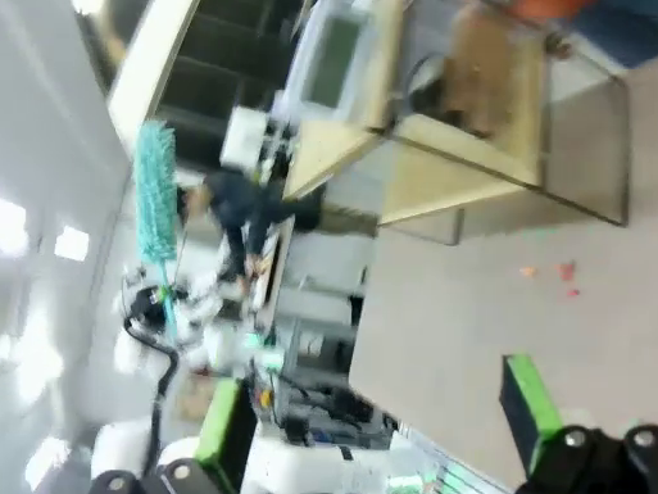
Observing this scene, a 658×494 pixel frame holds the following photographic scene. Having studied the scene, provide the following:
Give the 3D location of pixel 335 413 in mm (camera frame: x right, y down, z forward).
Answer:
(28, 994, 2625)

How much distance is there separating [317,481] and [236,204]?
172.9cm

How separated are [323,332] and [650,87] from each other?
2176 millimetres

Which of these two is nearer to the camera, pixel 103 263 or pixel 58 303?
pixel 58 303

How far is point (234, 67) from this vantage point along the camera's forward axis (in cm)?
495.6

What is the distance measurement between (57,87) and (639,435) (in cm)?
336.8

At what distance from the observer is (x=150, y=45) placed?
15.149ft

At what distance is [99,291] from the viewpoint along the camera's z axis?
5.074 metres

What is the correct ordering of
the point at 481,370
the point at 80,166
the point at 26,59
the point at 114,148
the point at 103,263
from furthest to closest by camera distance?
the point at 103,263 → the point at 114,148 → the point at 80,166 → the point at 26,59 → the point at 481,370

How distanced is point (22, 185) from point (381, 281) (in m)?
2.548

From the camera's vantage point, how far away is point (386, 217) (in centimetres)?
79.7

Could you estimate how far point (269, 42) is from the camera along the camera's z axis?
16.350 ft

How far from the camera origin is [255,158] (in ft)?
15.099

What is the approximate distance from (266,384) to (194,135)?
11.645 feet

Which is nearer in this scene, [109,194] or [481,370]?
[481,370]

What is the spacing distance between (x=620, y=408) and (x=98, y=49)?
544.3 centimetres

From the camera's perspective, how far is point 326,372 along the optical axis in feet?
8.283

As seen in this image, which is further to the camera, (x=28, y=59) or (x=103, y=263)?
(x=103, y=263)

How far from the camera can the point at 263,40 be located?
496.6cm

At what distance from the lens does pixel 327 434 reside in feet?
7.907

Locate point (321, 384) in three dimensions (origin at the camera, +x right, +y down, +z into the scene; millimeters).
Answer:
(-53, 823, 2681)

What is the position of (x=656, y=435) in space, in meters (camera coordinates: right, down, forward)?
(0.074, 0.044, 0.080)

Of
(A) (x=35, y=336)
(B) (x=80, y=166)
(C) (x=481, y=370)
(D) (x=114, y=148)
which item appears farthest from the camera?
(D) (x=114, y=148)
